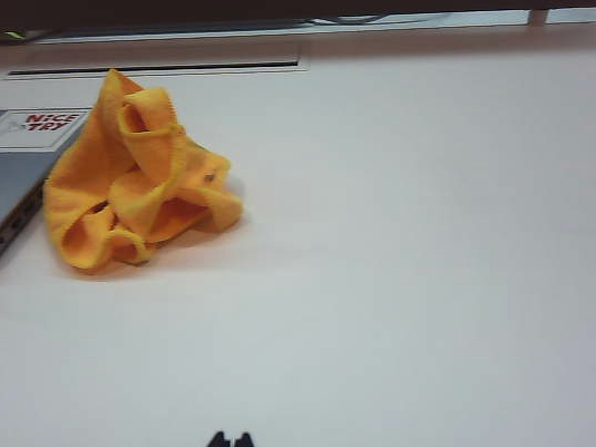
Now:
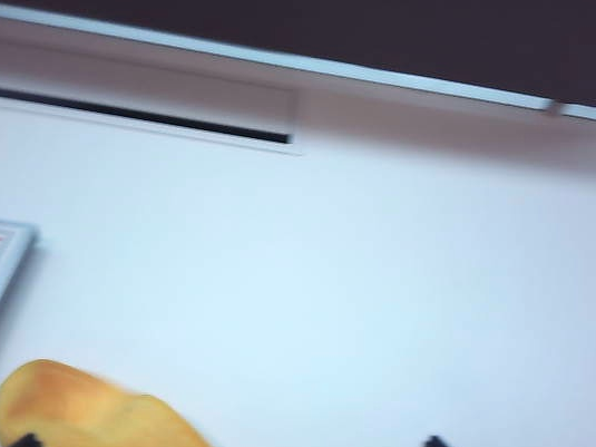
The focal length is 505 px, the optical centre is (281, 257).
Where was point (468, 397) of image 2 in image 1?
[443, 164]
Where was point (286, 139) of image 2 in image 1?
[297, 64]
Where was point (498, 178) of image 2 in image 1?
[482, 61]
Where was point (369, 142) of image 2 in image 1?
[365, 57]
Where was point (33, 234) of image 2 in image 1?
hidden
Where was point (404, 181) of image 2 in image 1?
[395, 71]
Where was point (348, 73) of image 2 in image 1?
[349, 28]
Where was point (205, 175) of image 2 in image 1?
[229, 87]
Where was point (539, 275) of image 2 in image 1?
[517, 102]
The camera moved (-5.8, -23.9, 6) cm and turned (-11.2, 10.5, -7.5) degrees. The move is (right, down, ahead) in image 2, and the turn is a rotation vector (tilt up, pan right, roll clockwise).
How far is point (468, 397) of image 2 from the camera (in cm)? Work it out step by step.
In image 1: (443, 164)
Lens distortion: small
Corrected for the turn = (443, 164) rotated by (11.2, -10.5, 7.5) degrees = (368, 80)
Disparity in y = 80 - 397 = -317 px
Pixels from centre = 80 - 257 = -177 px
Depth = (focal length × move down - pixels from centre × move ahead) / disparity = (505 × (-23.9) - (-177) × 6) / (-317) = (-12069.5 - (-1062)) / (-317) = -11007.5 / (-317) = 34.7 cm
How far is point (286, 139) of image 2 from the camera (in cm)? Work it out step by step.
In image 1: (297, 64)
Lens distortion: small
Corrected for the turn = (297, 64) rotated by (11.2, -10.5, 7.5) degrees = (236, -64)
Disparity in y = -64 - 139 = -203 px
Pixels from centre = -64 - 257 = -321 px
Depth = (focal length × move down - pixels from centre × move ahead) / disparity = (505 × (-23.9) - (-321) × 6) / (-203) = (-12069.5 - (-1926)) / (-203) = -10143.5 / (-203) = 50.0 cm
